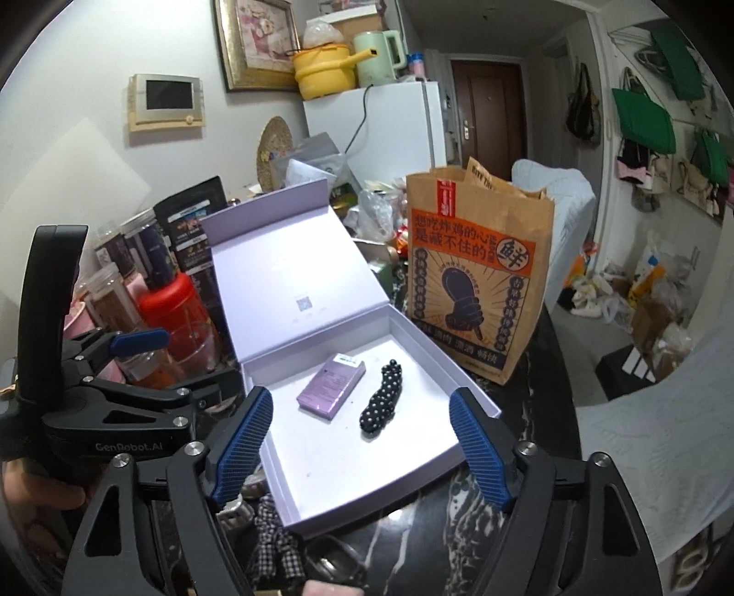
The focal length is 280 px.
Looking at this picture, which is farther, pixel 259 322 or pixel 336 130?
pixel 336 130

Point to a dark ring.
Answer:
(335,557)

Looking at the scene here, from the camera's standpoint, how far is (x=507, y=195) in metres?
0.205

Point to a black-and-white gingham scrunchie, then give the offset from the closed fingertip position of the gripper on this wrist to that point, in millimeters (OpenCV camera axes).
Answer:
(280, 541), offset (-76, 175, 61)

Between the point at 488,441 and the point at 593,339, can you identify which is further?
the point at 593,339

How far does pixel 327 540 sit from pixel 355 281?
333 mm

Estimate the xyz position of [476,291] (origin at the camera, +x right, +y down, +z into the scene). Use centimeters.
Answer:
(12.5, -2.4, 28.8)

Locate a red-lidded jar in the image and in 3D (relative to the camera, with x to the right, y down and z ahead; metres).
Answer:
(177, 305), at (-0.270, -0.011, 0.351)

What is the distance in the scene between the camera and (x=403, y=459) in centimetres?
26.6

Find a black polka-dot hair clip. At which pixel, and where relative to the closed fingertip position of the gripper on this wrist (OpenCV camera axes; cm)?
[382, 402], offset (2.2, 6.3, 17.3)

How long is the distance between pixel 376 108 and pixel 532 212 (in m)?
0.887

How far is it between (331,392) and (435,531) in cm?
20.2

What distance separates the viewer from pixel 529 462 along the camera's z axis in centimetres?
6.5

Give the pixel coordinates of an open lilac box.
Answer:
(477, 399)

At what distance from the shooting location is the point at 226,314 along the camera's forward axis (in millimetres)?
369

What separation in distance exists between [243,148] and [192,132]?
216 mm

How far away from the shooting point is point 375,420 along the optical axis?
0.291 metres

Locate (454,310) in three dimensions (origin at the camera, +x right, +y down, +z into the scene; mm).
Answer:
(109, -3, 319)

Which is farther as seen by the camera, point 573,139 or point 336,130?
point 573,139

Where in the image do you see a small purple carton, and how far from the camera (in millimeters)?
[331, 388], 340 millimeters

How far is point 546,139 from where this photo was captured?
6.876 ft

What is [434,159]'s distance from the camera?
0.886m

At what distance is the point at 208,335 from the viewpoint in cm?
31.4
